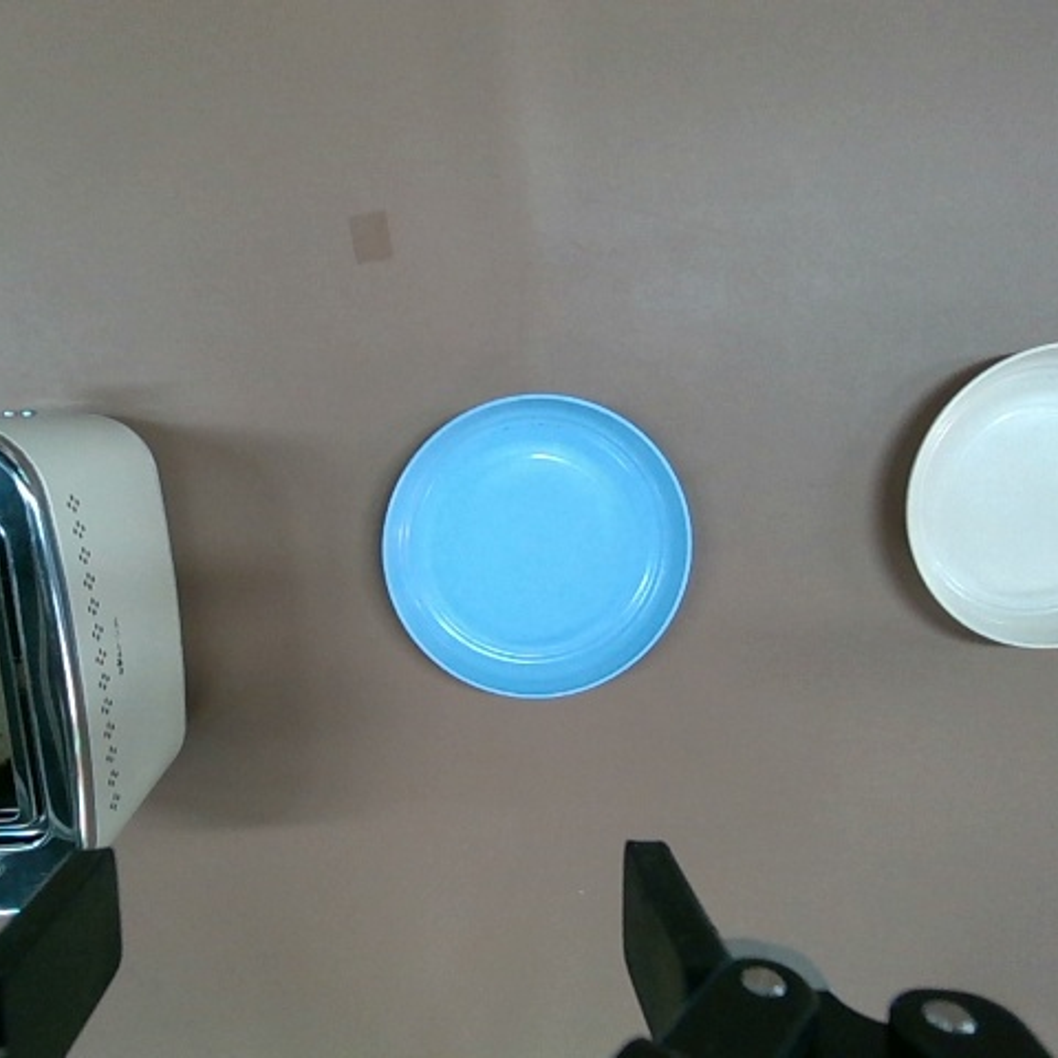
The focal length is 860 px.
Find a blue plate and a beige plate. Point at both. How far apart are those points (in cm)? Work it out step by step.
Blue plate: at (538, 545), depth: about 56.7 cm
Beige plate: at (1030, 497), depth: about 54.7 cm
Difference in the image plane: about 31.8 cm
Depth difference = 56.7 - 54.7 = 2.0 cm
Straight-line distance = sqrt(difference in the image plane^2 + depth difference^2) = sqrt(31.8^2 + 2.0^2) = 31.9 cm
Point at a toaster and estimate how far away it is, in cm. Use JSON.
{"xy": [95, 620], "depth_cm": 43.4}
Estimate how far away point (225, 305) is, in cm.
55.1
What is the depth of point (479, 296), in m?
0.550
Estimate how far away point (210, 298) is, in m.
0.551
